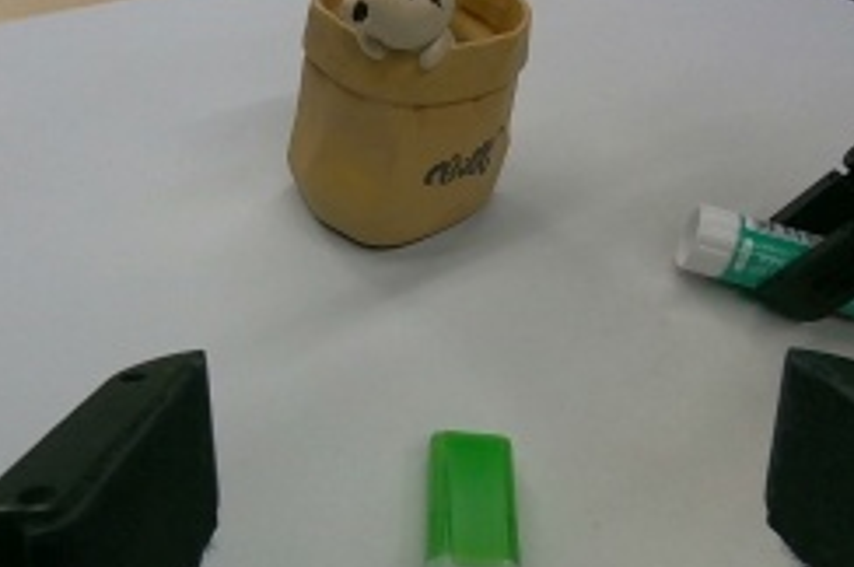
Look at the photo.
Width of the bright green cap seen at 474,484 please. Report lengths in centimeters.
2.2 cm
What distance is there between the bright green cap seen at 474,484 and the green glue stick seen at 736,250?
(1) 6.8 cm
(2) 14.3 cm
2
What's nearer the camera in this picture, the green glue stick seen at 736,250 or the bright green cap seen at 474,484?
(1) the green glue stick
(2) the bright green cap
2
